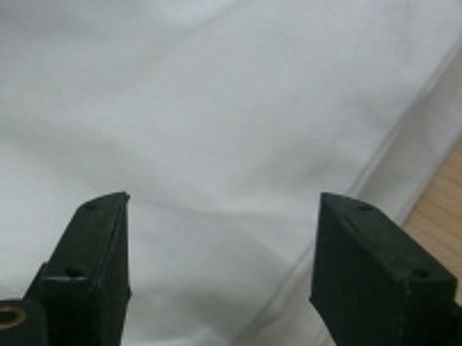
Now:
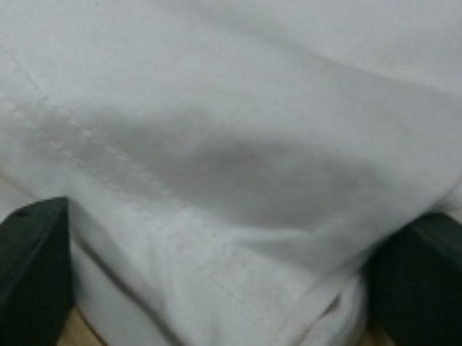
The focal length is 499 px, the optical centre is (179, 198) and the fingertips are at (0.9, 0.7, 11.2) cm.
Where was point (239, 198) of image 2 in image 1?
[137, 324]
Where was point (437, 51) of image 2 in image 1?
[268, 180]
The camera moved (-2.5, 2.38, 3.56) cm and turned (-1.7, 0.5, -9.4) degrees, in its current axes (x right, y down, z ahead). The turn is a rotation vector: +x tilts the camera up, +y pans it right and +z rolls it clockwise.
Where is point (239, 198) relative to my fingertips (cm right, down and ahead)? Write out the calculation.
In image 1: (137, 324)
Lens distortion: small
With the camera's turn undone = (137, 324) rotated by (1.7, -0.5, 9.4) degrees = (114, 300)
Parallax in x = 114 - 239 = -125 px
Pixels from centre = 114 - 179 = -65 px
Depth = (focal length * move right - pixels from centre * move ahead) / parallax = (499 * (-2.5) - (-65) * 3.56) / (-125) = (-1247.5 - (-231.4)) / (-125) = -1016.1 / (-125) = 8.1 cm
Right of the camera = (x - centre x) * depth / focal length = (239 - 179) * 8.1 / 499 = 1.0 cm
Down from the camera = (y - centre y) * depth / focal length = (198 - 198) * 8.1 / 499 = 0.0 cm
From the fingertips = (right, down, depth) - fingertips = (1.0, 0.0, 8.1) - (0.9, 0.7, 11.2) = (0.1, -0.7, -3.1) cm
Between the fingers? maybe
